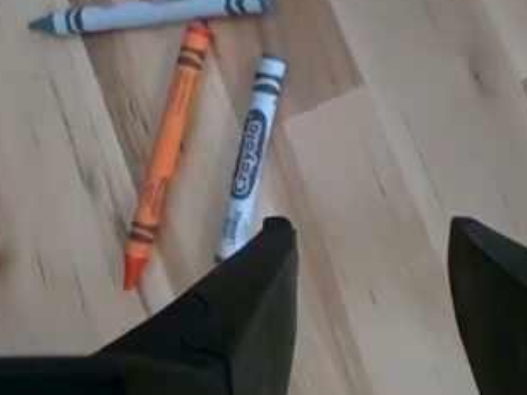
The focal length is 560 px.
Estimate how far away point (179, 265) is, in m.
0.189
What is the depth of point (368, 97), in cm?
17.8
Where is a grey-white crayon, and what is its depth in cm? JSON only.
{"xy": [242, 0], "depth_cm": 18.1}
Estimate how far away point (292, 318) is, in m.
0.091
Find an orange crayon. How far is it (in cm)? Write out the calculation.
Pixel: (198, 36)
Opposite edges: (126, 289), (203, 22)
Apparent size = √((203 − 126)² + (289 − 22)²) = 278 px
Actual size ≈ 9.4 cm
Depth = focal length × actual size / apparent size = 560 × 9.4 / 278 = 18.9 cm
